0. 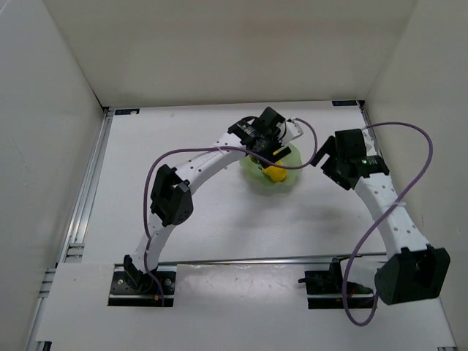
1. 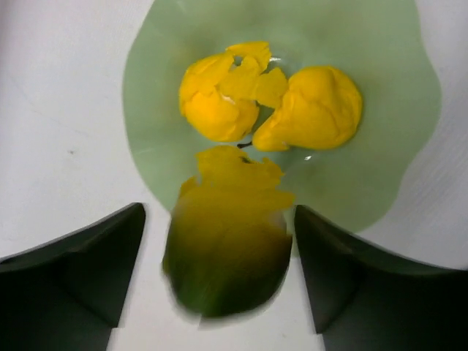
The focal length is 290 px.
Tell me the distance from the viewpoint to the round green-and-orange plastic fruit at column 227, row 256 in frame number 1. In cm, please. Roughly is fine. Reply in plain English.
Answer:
Relative to the camera, the round green-and-orange plastic fruit at column 227, row 256 in frame number 1 sits at a depth of 12 cm.
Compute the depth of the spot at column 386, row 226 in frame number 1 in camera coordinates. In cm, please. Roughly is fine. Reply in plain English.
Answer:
The distance from the camera to the spot at column 386, row 226 in frame number 1 is 26 cm.
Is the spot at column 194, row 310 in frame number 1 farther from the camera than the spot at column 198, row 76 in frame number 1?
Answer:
No
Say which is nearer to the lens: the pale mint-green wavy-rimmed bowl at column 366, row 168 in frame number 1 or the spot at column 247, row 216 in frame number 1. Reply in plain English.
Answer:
Between the spot at column 247, row 216 in frame number 1 and the pale mint-green wavy-rimmed bowl at column 366, row 168 in frame number 1, the nearer to the camera turns out to be the spot at column 247, row 216 in frame number 1.
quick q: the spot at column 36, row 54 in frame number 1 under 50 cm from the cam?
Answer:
Yes
